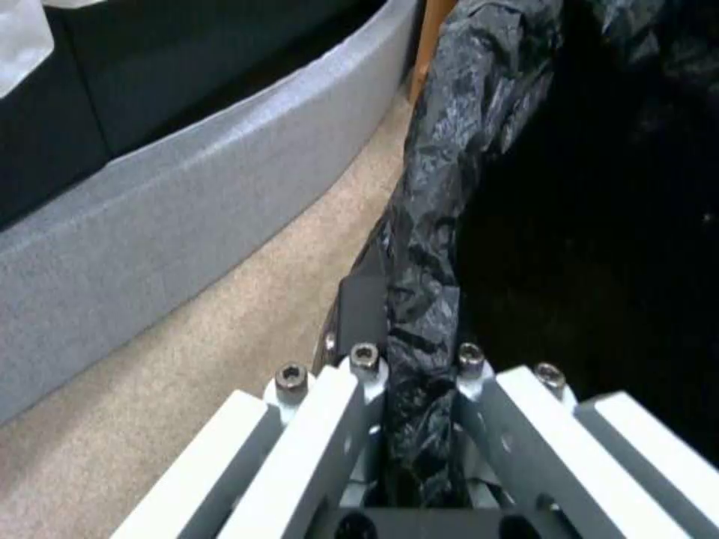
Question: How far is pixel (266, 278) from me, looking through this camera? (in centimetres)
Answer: Approx. 58.3 centimetres

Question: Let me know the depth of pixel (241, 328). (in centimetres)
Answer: Approx. 53.1 centimetres

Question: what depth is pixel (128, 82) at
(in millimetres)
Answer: Approx. 385 millimetres

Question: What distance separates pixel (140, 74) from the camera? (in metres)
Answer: Approx. 0.392 metres

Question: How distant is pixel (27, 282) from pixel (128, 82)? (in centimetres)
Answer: Approx. 18.2 centimetres

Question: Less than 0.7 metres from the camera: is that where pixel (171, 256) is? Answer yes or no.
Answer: Yes

